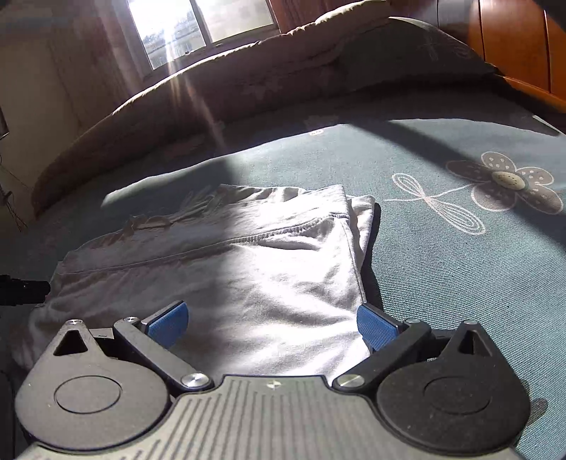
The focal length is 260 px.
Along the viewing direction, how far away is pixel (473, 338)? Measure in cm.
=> about 7.0 centimeters
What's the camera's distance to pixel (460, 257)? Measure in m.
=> about 0.182 meters
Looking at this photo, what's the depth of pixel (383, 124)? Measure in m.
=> about 0.414 meters
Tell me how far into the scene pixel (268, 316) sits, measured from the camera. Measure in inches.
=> about 8.0 inches
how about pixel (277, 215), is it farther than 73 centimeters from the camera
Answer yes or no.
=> no
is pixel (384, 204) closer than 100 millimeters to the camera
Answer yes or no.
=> no
